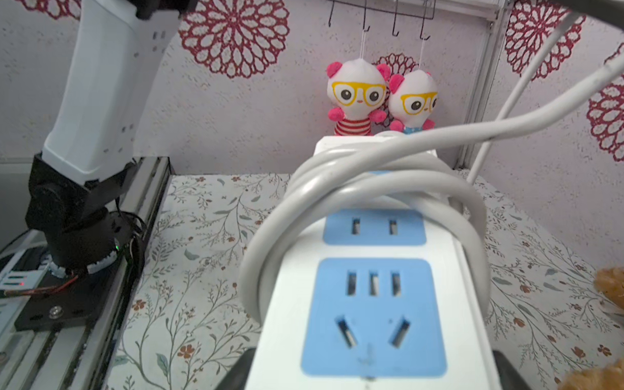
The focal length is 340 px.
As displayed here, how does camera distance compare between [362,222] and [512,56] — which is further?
[512,56]

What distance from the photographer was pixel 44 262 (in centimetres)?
50.9

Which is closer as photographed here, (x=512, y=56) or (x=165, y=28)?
(x=165, y=28)

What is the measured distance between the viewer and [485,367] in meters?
0.07

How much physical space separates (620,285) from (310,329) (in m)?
0.48

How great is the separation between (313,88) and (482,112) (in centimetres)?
45.6

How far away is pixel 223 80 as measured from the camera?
742 millimetres

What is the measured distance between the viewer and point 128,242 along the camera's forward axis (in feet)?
1.69

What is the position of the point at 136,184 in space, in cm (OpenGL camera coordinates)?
(-30.9, 2.1, -69.3)

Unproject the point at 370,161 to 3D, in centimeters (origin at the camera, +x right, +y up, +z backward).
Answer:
(1.8, 1.0, -10.1)

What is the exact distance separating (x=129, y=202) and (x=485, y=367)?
662mm

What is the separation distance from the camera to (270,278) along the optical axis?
0.11m

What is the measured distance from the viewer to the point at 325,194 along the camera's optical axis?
0.339 ft

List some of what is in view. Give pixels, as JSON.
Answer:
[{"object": "white cord", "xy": [365, 166]}]

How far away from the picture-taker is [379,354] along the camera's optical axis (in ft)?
0.25

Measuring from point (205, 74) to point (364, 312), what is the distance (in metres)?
0.73

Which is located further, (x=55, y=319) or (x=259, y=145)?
(x=259, y=145)

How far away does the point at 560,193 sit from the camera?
627 millimetres
